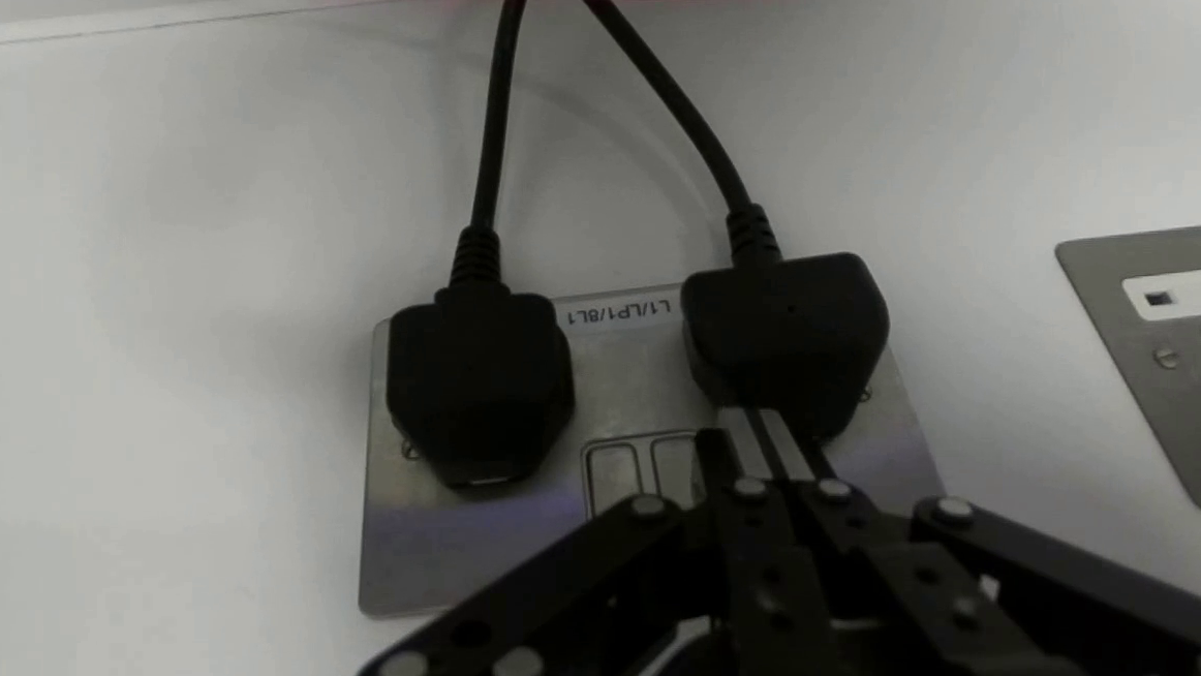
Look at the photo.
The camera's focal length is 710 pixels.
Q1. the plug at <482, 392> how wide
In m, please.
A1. Close to 0.050 m.

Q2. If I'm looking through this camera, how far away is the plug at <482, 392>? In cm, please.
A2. It's roughly 17.1 cm from the lens.

